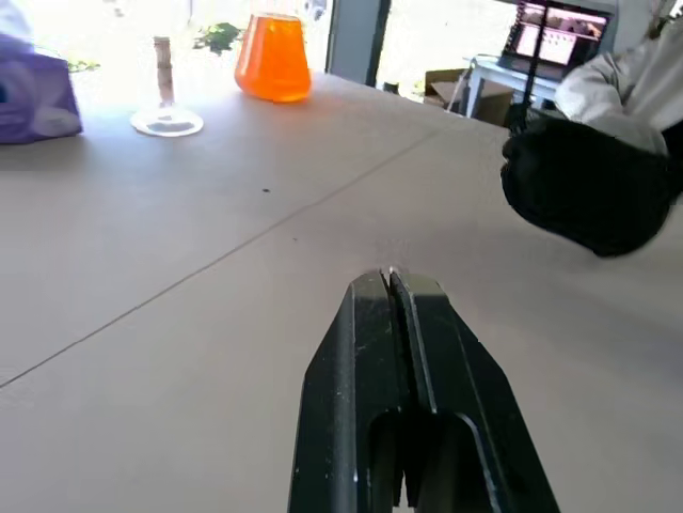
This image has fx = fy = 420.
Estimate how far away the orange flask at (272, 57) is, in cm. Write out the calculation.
Actual size ≈ 8.4 cm
Opposite edges: (239, 57), (305, 57)
Size in the image = 305 - 239 = 66 px
Depth = focal length * actual size / size in the image = 420 * 8.4 / 66 = 53.5 cm
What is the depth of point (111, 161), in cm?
35.0
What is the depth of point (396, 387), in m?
0.060
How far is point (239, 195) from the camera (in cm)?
33.5
